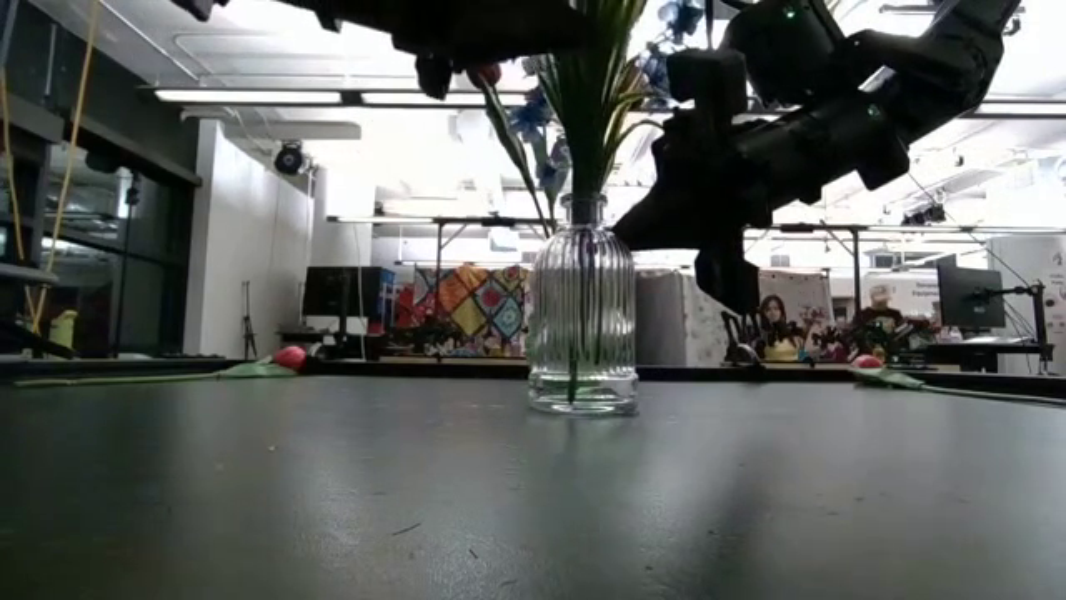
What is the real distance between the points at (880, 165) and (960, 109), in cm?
5.4
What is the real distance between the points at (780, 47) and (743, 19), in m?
0.034
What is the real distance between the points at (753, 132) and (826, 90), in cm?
8.6
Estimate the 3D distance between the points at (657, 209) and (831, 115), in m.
0.134
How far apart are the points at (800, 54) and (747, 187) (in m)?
0.098
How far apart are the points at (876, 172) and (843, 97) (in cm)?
6.1
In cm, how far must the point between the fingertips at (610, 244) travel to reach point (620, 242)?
0.8
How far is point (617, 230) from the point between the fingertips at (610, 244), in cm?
0.9
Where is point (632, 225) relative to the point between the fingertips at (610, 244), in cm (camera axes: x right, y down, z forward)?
1.3, -1.1, -0.6
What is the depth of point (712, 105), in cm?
32.9
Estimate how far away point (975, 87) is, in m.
0.353
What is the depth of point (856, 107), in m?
0.358
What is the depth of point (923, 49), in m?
0.343
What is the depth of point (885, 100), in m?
0.377
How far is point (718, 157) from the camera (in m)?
0.329
